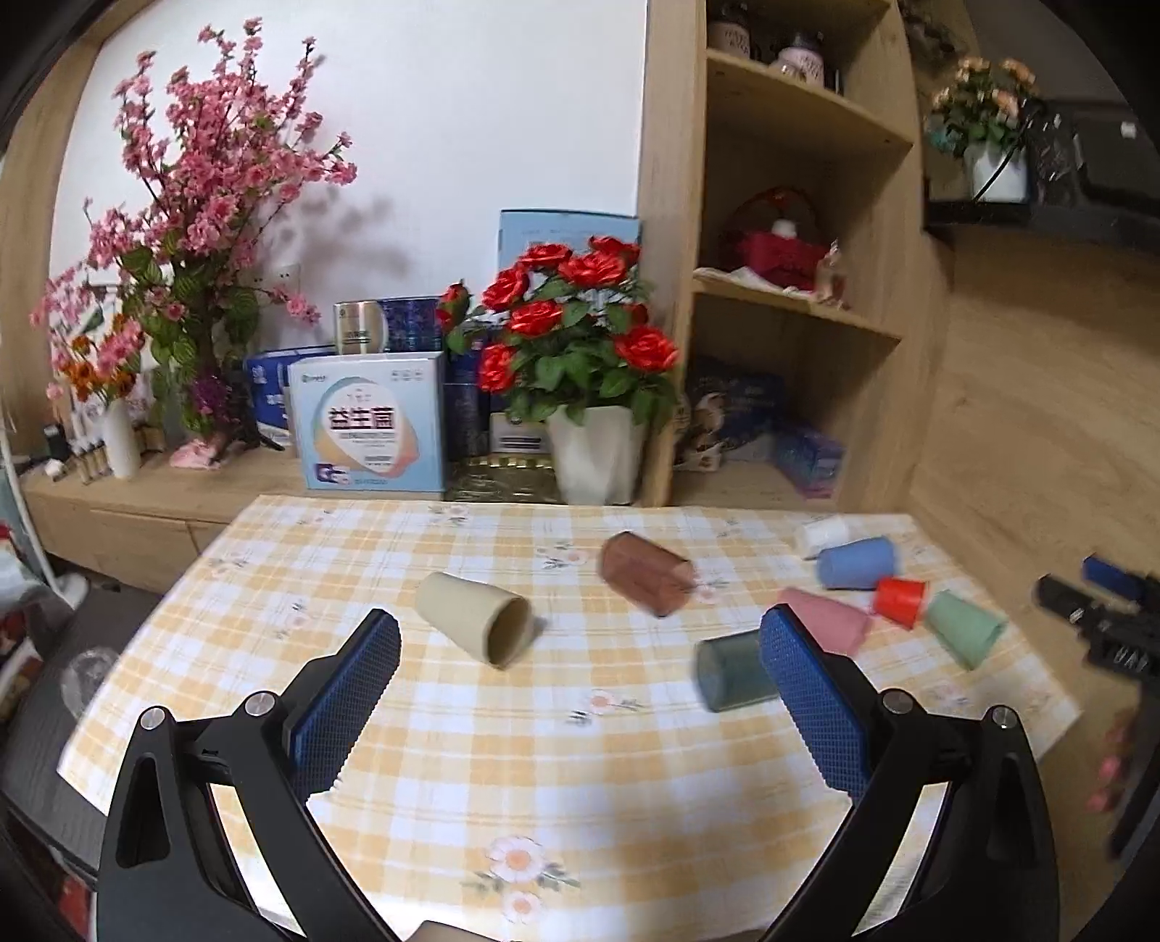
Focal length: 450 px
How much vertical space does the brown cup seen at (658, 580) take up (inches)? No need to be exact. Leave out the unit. 3
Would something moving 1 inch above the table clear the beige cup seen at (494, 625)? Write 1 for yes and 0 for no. 0
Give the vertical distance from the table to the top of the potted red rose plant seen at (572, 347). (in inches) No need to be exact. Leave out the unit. 15
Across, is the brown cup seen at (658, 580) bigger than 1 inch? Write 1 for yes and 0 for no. 1
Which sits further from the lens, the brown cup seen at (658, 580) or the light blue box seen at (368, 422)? light blue box
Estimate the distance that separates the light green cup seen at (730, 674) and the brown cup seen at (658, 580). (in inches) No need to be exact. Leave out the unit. 5
